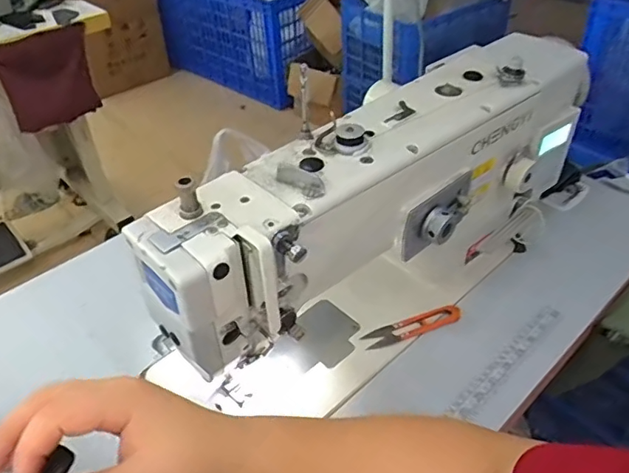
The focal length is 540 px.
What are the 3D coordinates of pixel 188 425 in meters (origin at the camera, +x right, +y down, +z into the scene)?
(-0.072, 0.107, 0.305)

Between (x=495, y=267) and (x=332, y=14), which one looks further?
(x=332, y=14)

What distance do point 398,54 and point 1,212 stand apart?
136.5 centimetres

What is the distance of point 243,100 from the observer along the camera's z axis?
106.70 inches

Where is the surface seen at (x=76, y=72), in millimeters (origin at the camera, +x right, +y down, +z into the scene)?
(-633, -435, 1424)

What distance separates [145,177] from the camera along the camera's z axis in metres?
2.163

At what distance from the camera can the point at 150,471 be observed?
0.290 metres

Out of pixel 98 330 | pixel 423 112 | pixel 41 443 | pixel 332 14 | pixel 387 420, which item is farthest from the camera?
pixel 332 14

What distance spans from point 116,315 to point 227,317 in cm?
22.7

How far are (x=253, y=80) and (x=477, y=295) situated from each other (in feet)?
7.495

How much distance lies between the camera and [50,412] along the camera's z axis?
27.2cm

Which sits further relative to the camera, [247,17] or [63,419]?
[247,17]

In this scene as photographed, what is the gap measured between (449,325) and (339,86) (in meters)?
1.776

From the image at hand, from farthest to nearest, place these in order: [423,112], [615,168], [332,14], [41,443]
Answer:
[332,14] > [615,168] > [423,112] > [41,443]

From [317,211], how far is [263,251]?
0.228 feet

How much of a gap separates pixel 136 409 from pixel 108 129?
2.005 m

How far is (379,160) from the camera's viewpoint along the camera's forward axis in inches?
18.31

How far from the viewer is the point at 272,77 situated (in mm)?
2632

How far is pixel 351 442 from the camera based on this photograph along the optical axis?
1.148 ft

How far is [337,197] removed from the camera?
436 millimetres

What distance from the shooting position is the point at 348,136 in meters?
0.472

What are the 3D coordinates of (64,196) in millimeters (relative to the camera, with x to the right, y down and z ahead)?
(-935, -150, 2002)

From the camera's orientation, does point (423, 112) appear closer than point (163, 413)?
No
